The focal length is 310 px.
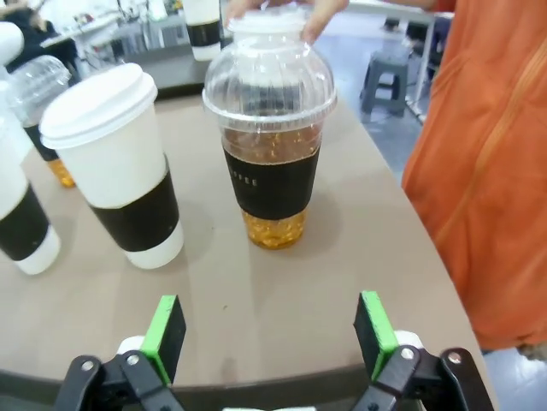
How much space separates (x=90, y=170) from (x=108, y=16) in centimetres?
247.9

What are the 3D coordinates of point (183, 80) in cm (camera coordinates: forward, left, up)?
(56.7, 18.4, 27.0)

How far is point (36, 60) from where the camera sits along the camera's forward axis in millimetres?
258

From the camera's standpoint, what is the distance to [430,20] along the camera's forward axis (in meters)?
1.63

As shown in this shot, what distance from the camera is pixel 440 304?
239mm

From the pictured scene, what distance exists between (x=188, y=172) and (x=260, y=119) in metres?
0.22

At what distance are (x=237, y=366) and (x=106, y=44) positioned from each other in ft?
9.81

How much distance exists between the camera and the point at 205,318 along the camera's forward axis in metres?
0.24

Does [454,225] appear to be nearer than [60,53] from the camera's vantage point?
Yes

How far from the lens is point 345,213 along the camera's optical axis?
316 mm

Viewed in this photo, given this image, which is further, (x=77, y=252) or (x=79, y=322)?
(x=77, y=252)

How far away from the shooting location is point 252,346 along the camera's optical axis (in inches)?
8.85

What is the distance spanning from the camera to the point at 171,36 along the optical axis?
2280mm

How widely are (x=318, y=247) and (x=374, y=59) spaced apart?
2.13 meters

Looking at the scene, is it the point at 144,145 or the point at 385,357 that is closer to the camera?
the point at 385,357

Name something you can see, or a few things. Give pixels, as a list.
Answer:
- clear cup (271,154)

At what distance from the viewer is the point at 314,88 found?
17.2 cm

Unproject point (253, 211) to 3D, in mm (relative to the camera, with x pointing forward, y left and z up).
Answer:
(245, 17, 2)
